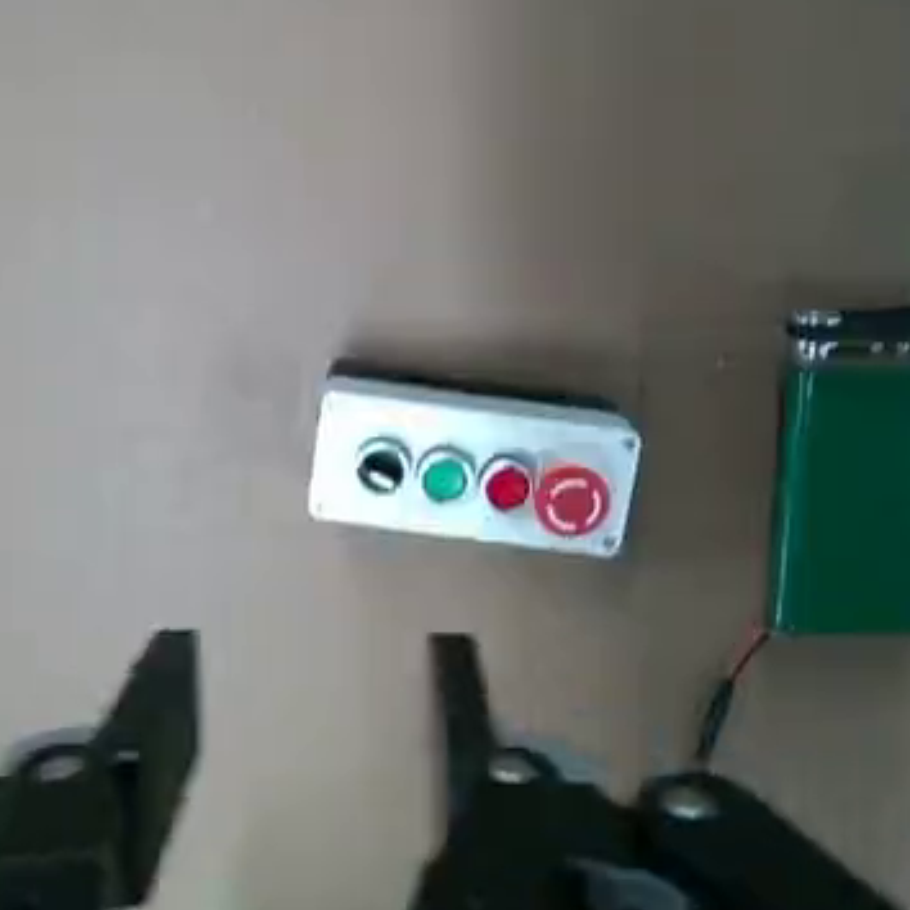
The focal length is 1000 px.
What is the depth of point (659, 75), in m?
0.546
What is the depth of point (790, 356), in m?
0.527
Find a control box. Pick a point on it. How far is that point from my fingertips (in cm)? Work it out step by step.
Where the fingertips would meet: at (316, 682), depth ≈ 15.6 cm
Control box: at (412, 458), depth ≈ 52.4 cm
Ahead = object depth − fingertip depth = 52.4 − 15.6 = 36.8 cm
Right of the fingertips ≈ 3.1 cm
Down from the fingertips ≈ 0.2 cm
Straight-line distance = √(ahead² + right² + down²) = √(36.8² + 3.1² + 0.2²) = 36.9 cm
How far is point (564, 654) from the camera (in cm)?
62.5
